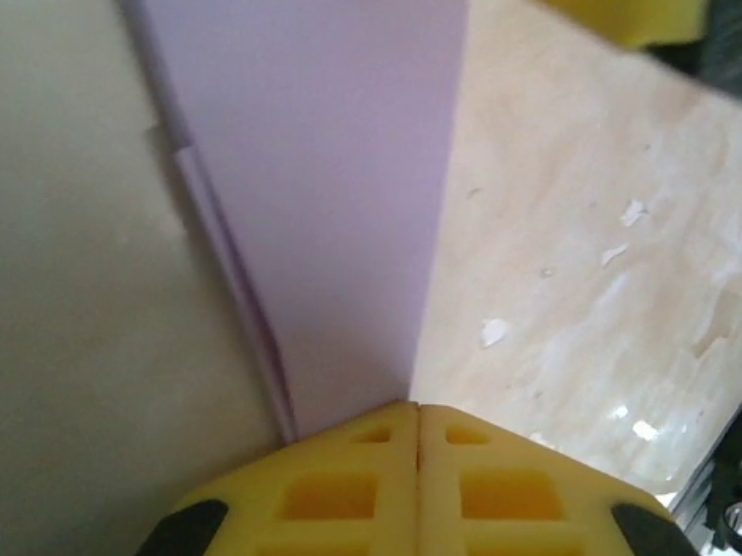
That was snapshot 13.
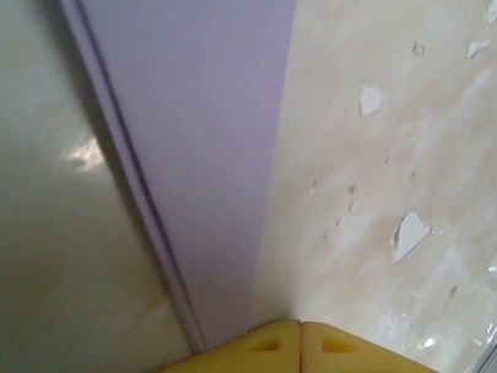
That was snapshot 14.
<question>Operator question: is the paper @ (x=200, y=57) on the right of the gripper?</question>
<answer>no</answer>
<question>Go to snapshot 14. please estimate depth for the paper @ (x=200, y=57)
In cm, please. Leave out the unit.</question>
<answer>6.1</answer>
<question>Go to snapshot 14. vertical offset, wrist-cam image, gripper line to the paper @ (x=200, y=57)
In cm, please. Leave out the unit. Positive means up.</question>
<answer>5.8</answer>
